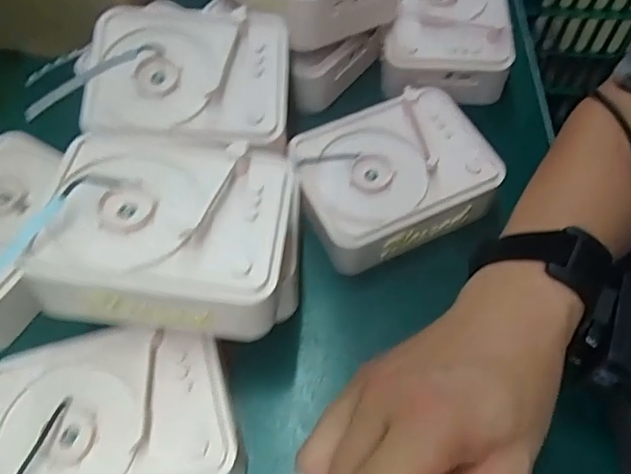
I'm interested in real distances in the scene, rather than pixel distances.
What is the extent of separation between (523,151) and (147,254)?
1.003 ft

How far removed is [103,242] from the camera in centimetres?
26.6

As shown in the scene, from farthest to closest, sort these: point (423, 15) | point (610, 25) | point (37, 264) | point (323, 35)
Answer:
point (610, 25)
point (423, 15)
point (323, 35)
point (37, 264)

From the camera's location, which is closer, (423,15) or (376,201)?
(376,201)

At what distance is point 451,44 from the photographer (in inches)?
16.43

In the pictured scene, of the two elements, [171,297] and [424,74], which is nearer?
[171,297]

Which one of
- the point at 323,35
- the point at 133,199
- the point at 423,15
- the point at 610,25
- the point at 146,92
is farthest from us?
the point at 610,25

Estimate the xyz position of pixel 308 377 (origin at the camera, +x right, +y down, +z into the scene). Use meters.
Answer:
(-0.004, 0.088, 0.342)

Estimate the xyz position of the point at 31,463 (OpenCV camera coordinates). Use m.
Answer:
(-0.144, 0.115, 0.278)

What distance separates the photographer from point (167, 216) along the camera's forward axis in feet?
0.92

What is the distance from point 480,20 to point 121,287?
13.14 inches

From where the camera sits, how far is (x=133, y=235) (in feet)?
0.88

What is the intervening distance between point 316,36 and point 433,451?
11.24 inches

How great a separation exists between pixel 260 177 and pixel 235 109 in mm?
64

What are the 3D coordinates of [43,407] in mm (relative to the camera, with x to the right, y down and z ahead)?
(-145, 91, 291)

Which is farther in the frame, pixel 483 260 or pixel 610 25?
pixel 610 25

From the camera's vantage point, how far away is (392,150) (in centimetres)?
36.9

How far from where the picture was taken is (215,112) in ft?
1.12

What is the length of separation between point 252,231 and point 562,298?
152mm

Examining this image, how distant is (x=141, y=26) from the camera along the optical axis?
0.36 meters

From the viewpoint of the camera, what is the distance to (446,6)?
438mm

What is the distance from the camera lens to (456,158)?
0.36 meters
